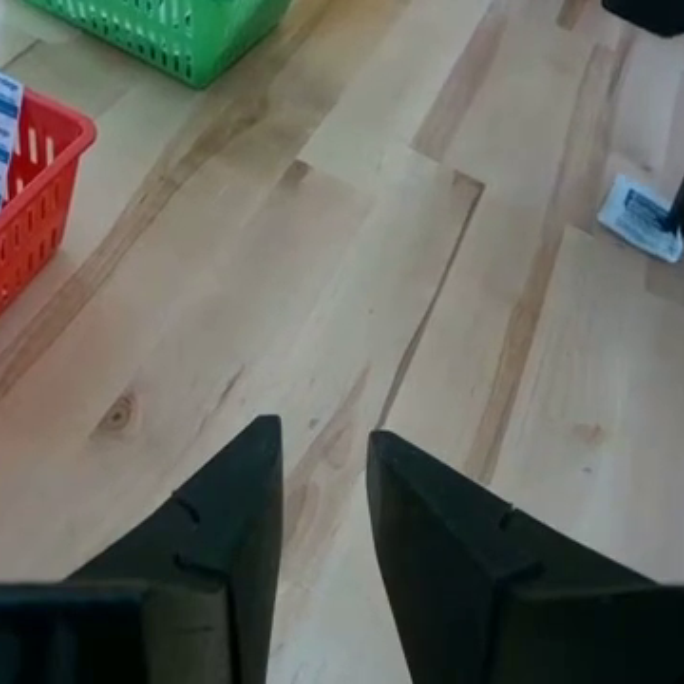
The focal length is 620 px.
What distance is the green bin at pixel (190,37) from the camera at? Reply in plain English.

The depth is 278 millimetres.

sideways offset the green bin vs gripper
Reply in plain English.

45 millimetres to the left, more or less.

